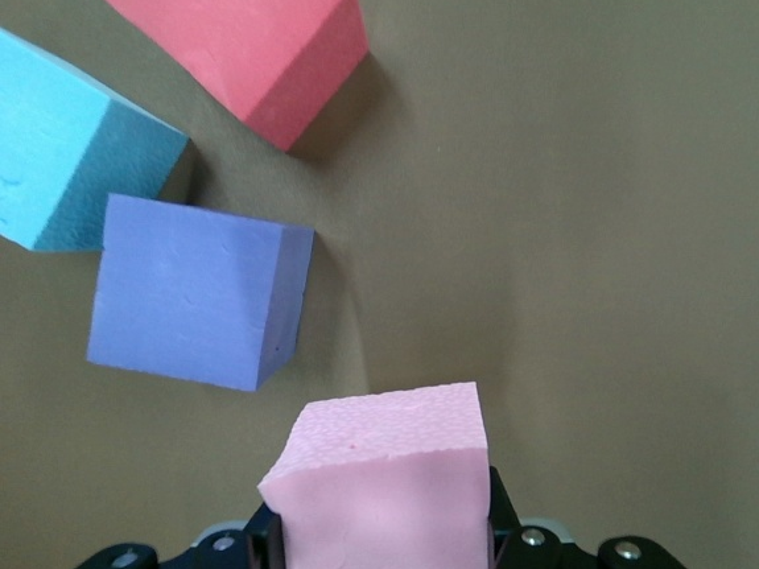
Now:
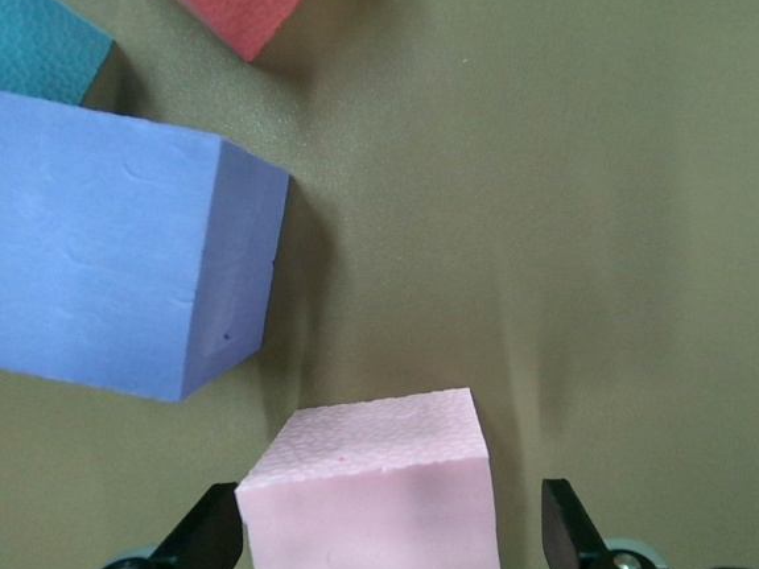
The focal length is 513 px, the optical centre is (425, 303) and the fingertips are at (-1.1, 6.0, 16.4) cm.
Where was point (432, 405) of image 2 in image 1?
[438, 398]
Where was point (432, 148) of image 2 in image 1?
[416, 211]
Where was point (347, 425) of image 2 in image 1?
[358, 416]
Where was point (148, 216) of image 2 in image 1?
[236, 275]
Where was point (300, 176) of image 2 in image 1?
[321, 231]
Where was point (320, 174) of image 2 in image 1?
[335, 230]
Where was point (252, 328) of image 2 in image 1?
[290, 341]
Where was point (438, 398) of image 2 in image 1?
[445, 391]
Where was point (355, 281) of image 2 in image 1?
[362, 306]
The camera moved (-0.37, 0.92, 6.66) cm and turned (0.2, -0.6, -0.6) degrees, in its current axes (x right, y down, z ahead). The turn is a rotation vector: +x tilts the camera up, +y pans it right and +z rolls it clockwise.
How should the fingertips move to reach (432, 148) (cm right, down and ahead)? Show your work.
Match in image 1: (416, 211)
Lens distortion: small
Corrected for the turn = (416, 211) rotated by (-0.2, 0.6, 0.6) degrees = (422, 213)
Parallax in y = 213 − 148 = 65 px
Pixels from centre = 213 − 303 = -90 px
Depth = (focal length × move down − pixels from centre × move ahead) / parallax = (513 × 0.92 − (-90) × 6.66) / 65 = (471.96 − (-599.4)) / 65 = 1071.36 / 65 = 16.5 cm
Right of the camera = (x − centre x) × depth / focal length = (432 − 425) × 16.5 / 513 = 0.2 cm
Down from the camera = (y − centre y) × depth / focal length = (148 − 303) × 16.5 / 513 = -5.0 cm
From the fingertips = (right, down, depth) − fingertips = (0.2, -5.0, 16.5) − (-1.1, 6.0, 16.4) = (1.3, -11.0, 0.1) cm
Would closing now pinch that exact spot? no
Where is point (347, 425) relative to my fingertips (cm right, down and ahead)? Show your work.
Match in image 1: (358, 416)
Lens distortion: small
Corrected for the turn = (358, 416) rotated by (-0.2, 0.6, 0.6) degrees = (362, 417)
Parallax in x = 362 − 347 = 15 px
Pixels from centre = 362 − 425 = -63 px
Depth = (focal length × move right − pixels from centre × move ahead) / parallax = (513 × (-0.37) − (-63) × 6.66) / 15 = (-189.81 − (-419.58)) / 15 = 229.77 / 15 = 15.3 cm
Right of the camera = (x − centre x) × depth / focal length = (347 − 425) × 15.3 / 513 = -2.3 cm
Down from the camera = (y − centre y) × depth / focal length = (425 − 303) × 15.3 / 513 = 3.6 cm
From the fingertips = (right, down, depth) − fingertips = (-2.3, 3.6, 15.3) − (-1.1, 6.0, 16.4) = (-1.2, -2.4, -1.1) cm
Would closing now pinch that exact spot? no
